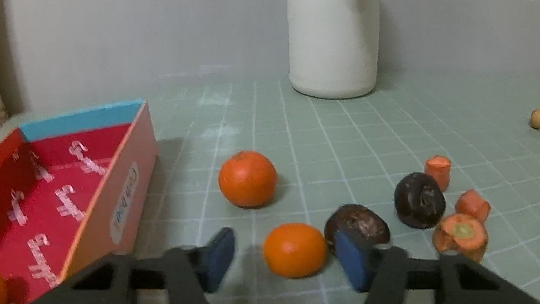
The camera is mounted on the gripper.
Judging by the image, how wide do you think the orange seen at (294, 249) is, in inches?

I'd estimate 1.3 inches.

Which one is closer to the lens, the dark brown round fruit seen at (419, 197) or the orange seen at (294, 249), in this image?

Going with the orange.

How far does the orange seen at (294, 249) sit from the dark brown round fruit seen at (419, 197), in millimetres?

Somewhere around 89 millimetres.

